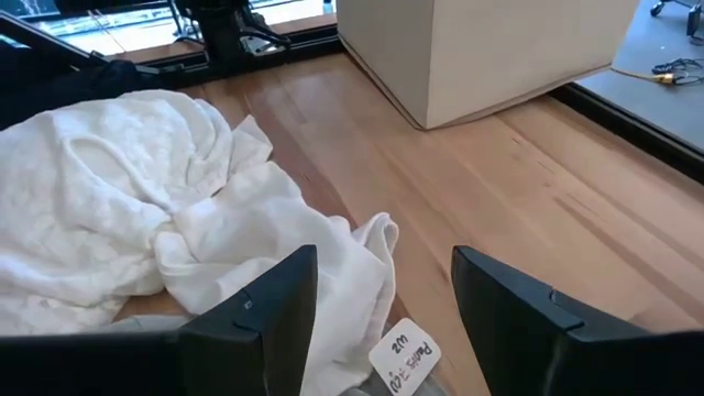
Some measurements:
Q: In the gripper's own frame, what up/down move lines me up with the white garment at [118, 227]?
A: 5.8 cm down
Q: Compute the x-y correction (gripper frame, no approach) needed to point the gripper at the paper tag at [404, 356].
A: 1.8 cm right, then 11.8 cm down
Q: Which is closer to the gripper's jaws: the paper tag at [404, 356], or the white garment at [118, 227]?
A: the paper tag
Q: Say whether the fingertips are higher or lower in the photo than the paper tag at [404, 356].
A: higher
